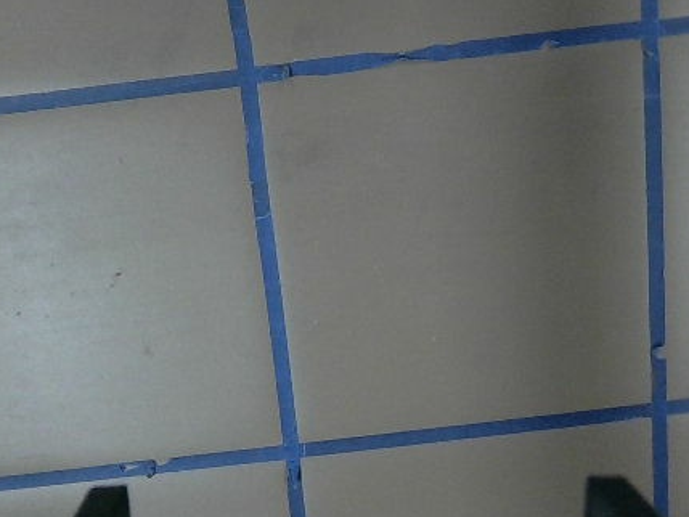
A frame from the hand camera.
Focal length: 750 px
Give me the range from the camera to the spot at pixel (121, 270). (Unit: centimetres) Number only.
45.4
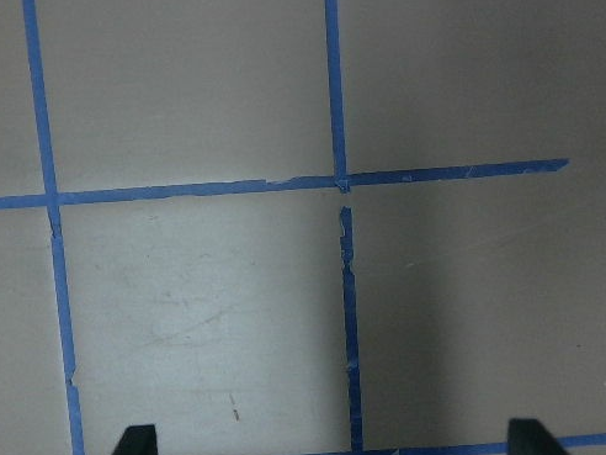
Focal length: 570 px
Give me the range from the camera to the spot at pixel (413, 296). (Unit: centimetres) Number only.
48.5
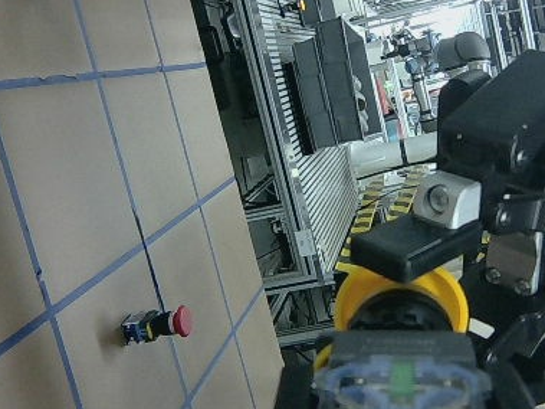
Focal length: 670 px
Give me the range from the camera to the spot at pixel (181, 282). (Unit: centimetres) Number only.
106.1
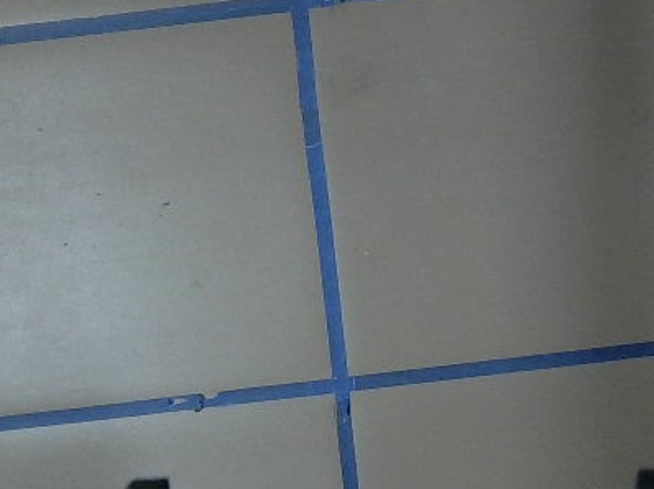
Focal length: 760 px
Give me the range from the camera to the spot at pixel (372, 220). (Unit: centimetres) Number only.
47.2
